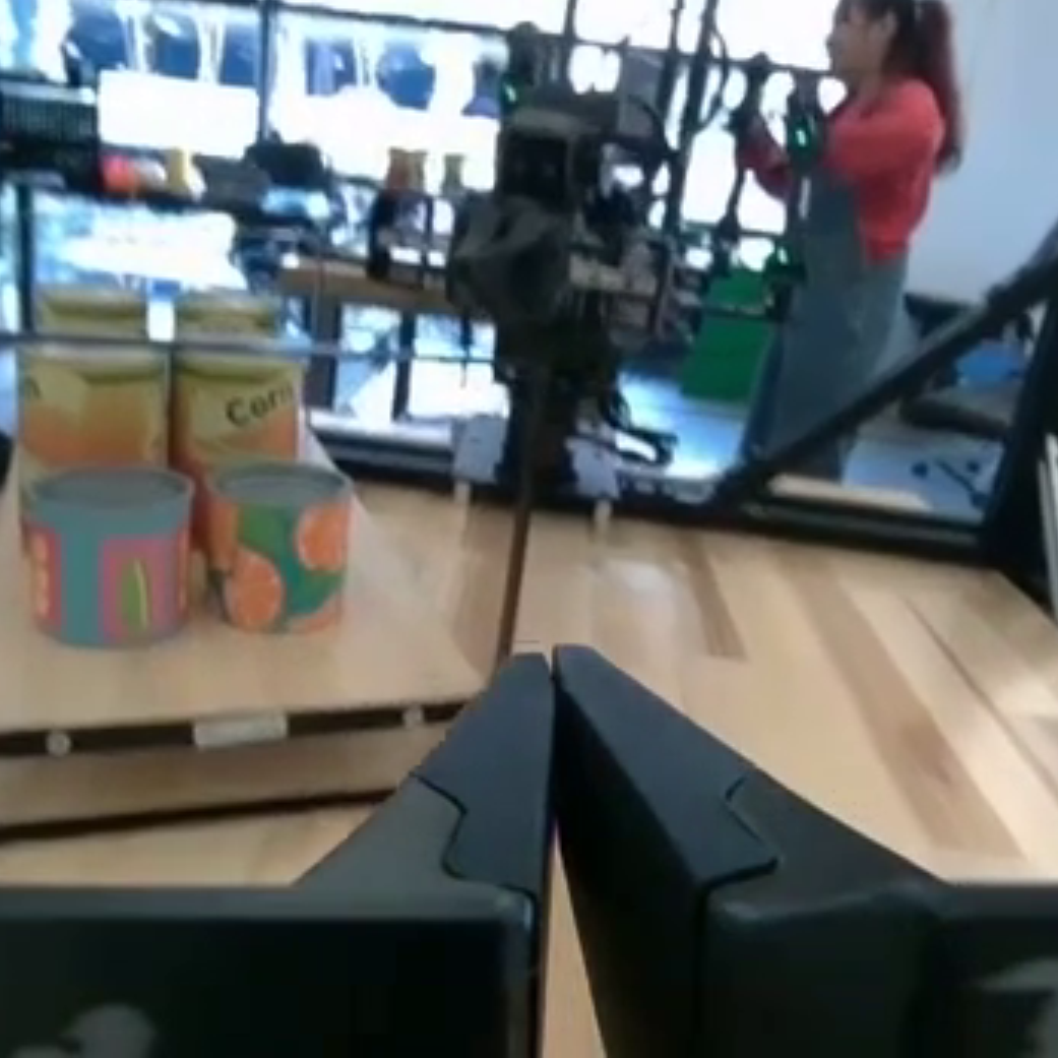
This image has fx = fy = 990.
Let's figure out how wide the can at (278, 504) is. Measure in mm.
57

